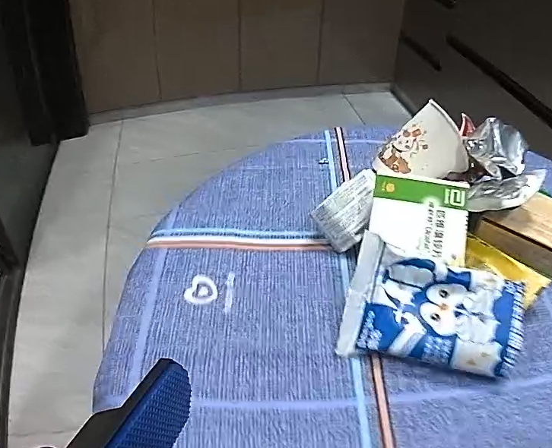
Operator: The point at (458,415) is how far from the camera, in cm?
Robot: 27.9
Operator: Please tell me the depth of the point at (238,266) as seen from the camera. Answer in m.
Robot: 0.396
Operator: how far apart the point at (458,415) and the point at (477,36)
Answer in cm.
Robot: 127.0
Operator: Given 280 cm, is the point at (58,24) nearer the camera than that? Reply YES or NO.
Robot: YES.
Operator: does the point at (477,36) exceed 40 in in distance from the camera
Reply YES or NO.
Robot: YES.
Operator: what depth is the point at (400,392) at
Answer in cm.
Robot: 29.7
